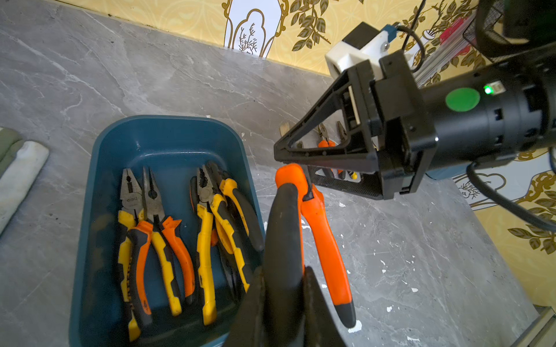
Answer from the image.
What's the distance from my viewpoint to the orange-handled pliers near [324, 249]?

0.156 metres.

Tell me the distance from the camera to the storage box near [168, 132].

0.269 metres.

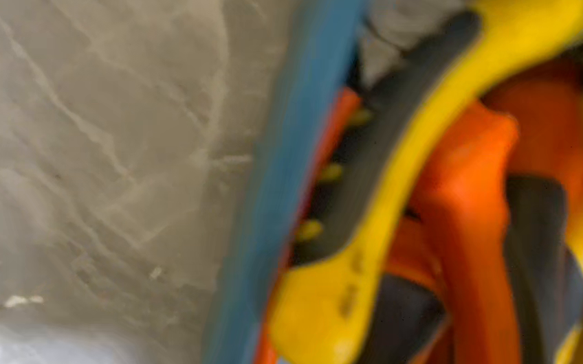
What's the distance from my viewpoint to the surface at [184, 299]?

0.120 metres.

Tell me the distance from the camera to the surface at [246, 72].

0.121 metres.

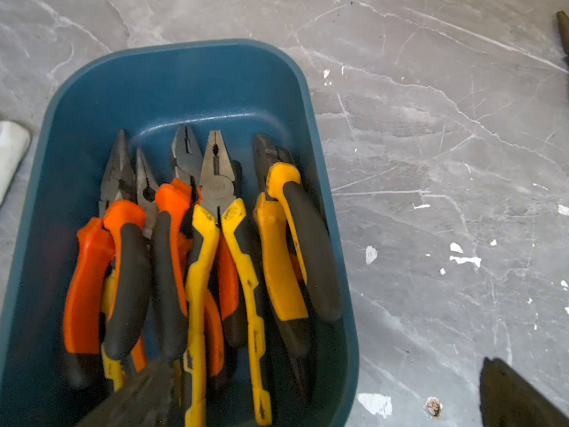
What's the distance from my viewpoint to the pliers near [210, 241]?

0.204 metres.

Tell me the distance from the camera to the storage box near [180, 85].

0.249 metres.

